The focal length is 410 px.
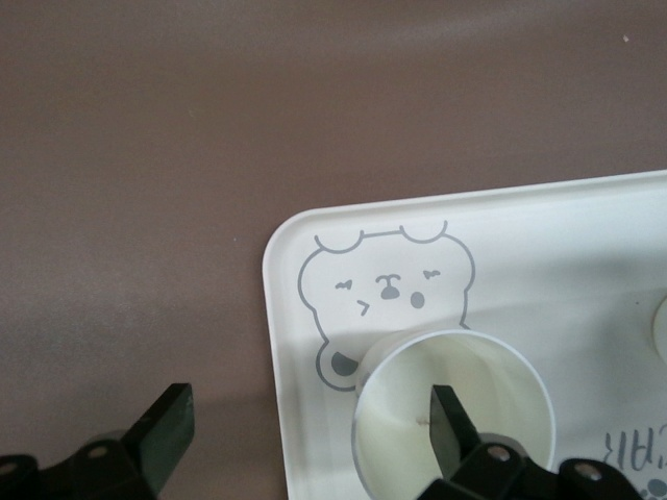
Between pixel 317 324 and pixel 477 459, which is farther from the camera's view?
pixel 317 324

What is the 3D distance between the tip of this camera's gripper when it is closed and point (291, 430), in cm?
7.3

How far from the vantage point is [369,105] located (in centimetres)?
24.5

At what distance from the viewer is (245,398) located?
23.0cm

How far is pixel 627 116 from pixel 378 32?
16.4cm

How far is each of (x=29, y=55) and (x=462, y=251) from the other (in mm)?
283

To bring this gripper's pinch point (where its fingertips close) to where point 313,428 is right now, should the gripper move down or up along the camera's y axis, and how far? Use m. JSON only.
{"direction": "down", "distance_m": 0.036}

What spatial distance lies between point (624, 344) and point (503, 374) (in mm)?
91

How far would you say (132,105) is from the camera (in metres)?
0.240

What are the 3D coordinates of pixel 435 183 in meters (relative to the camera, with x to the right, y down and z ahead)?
(0.059, -0.043, 0.243)

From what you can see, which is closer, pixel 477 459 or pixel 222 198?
pixel 477 459

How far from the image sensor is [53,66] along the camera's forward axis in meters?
0.240

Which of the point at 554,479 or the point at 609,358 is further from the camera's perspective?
the point at 609,358

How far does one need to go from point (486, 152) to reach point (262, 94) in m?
0.141

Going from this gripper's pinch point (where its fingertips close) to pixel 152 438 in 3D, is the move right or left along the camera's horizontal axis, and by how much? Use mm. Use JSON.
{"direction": "left", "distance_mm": 45}

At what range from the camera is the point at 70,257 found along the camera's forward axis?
9.14 inches

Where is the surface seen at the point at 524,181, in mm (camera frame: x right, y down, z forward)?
(114, -44, 245)

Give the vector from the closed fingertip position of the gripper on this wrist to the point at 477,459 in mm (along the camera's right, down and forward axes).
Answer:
(46, -10, -62)

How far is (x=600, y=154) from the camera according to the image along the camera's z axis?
24.8cm

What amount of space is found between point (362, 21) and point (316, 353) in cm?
20.4

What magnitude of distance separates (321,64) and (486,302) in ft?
0.573

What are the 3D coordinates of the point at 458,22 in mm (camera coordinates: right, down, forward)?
(76, -146, 251)

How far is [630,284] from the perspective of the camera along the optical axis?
0.240m

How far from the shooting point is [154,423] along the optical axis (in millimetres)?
122

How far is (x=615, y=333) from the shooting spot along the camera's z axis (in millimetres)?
238
